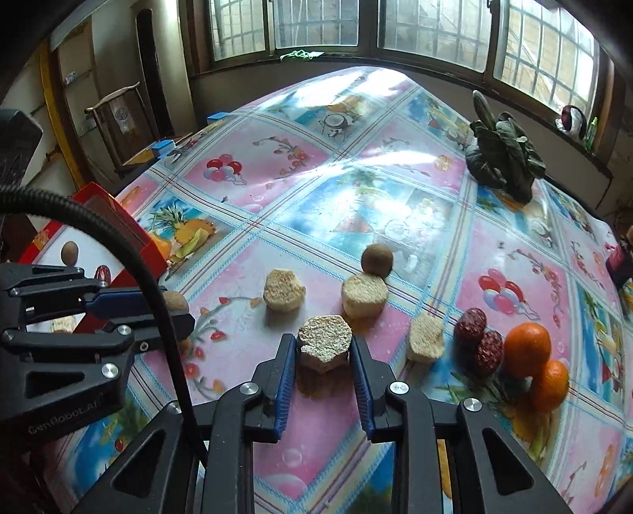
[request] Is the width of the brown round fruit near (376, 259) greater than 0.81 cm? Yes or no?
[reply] yes
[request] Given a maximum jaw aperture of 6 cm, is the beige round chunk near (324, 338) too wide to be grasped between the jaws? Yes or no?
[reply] no
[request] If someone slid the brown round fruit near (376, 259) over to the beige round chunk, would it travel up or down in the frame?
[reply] down
